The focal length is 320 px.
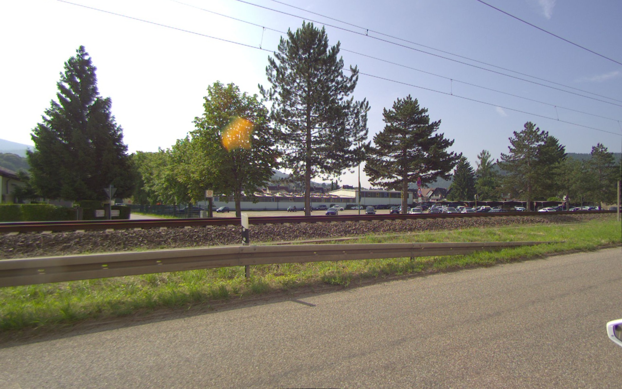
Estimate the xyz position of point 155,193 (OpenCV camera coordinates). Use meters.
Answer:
(-25.79, -0.61, 52.24)

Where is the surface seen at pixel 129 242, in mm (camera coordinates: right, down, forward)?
(-4427, 1061, 7660)

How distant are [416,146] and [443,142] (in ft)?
9.76

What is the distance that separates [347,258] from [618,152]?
3289 inches

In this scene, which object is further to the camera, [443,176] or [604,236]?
[443,176]

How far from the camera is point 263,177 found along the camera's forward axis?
27315mm

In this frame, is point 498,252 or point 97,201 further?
point 97,201

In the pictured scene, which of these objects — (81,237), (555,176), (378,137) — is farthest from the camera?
(555,176)

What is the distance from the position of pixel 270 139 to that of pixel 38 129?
17109 mm

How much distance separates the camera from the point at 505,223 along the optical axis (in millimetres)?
15075

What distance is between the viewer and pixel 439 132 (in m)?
33.0

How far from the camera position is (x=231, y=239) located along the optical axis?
8744 millimetres

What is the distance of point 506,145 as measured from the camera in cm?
4952

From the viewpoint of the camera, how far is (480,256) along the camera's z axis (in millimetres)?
7817

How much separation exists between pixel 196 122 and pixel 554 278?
26537 millimetres

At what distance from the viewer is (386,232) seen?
10.9 metres

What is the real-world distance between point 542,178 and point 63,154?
58.0 metres

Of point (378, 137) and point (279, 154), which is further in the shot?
point (378, 137)

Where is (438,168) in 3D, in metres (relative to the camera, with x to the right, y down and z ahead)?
(13.44, -2.92, 34.35)

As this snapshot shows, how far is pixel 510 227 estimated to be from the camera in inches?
540

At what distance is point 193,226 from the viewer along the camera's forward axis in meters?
9.64

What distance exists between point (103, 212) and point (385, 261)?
24.5m

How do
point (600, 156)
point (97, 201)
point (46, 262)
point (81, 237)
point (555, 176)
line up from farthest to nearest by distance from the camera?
point (600, 156) > point (555, 176) > point (97, 201) > point (81, 237) > point (46, 262)
